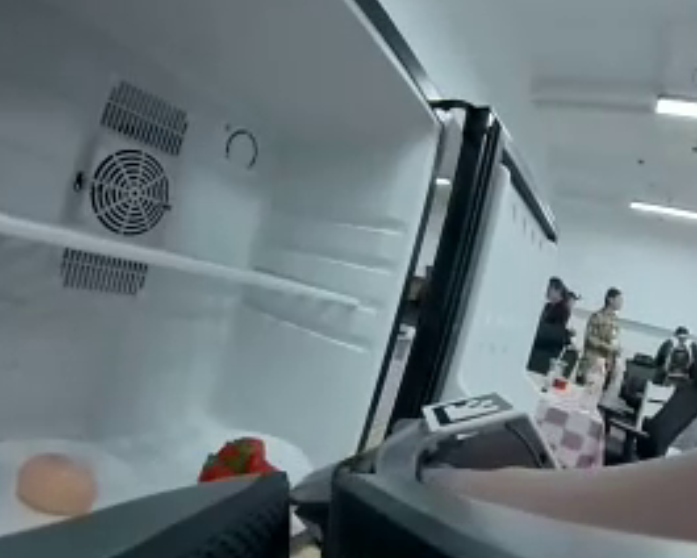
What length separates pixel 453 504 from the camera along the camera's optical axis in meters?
0.088

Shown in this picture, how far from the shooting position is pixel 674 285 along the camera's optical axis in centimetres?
458.3

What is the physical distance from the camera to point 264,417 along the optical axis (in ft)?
1.452

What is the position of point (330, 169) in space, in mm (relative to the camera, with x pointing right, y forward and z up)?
(-20, 443, 125)

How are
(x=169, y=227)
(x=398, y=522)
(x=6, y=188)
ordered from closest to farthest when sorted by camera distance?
(x=398, y=522) < (x=6, y=188) < (x=169, y=227)

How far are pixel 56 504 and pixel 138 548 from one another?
0.253m

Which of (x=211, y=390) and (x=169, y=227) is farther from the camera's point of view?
(x=211, y=390)

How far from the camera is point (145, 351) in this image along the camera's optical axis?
1.294 feet

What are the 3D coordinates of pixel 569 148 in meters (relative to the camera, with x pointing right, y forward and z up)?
(2.760, 4.547, 1.604)

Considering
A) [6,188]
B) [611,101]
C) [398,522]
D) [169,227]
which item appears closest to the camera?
[398,522]

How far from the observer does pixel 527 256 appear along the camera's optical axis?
0.584 m

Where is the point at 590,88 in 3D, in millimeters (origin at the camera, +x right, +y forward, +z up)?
(2443, 3483, 1887)

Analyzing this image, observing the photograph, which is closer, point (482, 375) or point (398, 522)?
point (398, 522)

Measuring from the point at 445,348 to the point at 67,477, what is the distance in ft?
1.121

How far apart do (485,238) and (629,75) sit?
411.9cm

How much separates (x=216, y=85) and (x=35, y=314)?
282mm

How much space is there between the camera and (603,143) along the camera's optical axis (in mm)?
4183

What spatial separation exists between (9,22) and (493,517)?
41.3 centimetres

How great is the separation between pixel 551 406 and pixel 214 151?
1.564 m

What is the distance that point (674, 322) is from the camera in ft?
14.817

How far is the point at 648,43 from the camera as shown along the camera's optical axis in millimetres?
2672

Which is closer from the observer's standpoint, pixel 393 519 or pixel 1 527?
pixel 393 519

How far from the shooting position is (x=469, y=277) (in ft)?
1.278
